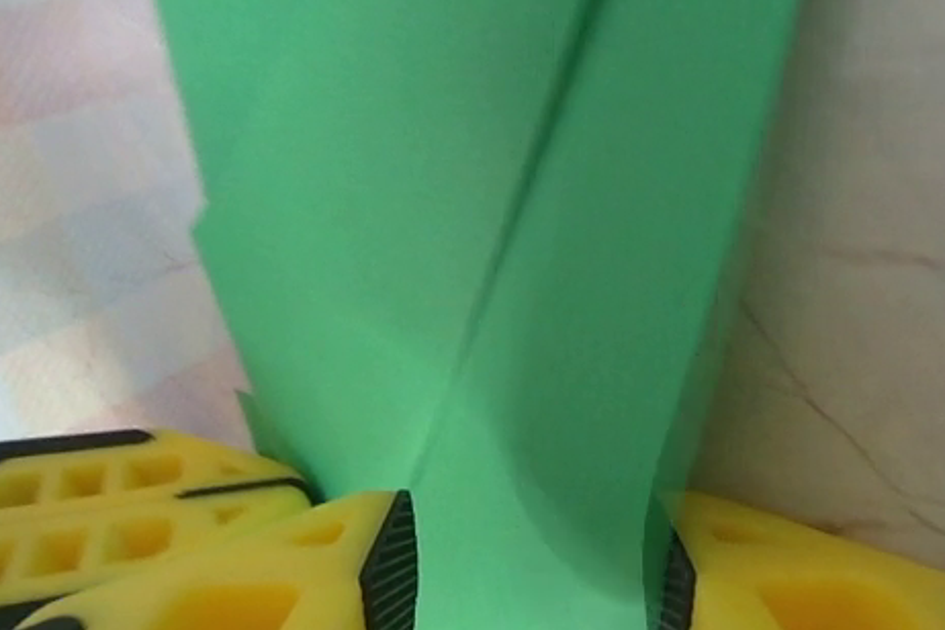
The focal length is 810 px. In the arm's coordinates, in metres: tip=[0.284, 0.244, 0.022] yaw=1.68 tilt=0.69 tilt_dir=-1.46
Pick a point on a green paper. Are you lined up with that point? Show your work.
Green paper: pixel (354, 226)
Going straight down, the gripper lands at: (576, 481)
Gap right in the picture ≈ -0.036 m
Gap up in the picture ≈ 0.025 m
Picture right, in the arm's axes = (cos(yaw), sin(yaw)) = (cos(1.68), sin(1.68)) = (-0.109, 0.994)
Picture up, in the arm's axes = (-sin(yaw), cos(yaw)) = (-0.994, -0.109)
Move = gap right * picture right + gap up * picture up = -0.036 * (-0.109, 0.994) + 0.025 * (-0.994, -0.109) = (-0.021, -0.039) m
New position = tip + move = (0.284, 0.244) + (-0.021, -0.039) = (0.263, 0.205) m
Distance to move = sqrt((-0.021)^2 + (-0.039)^2) = 0.044 m
Lined up (within 0.02 m)? 0.044 >= 0.02, so no
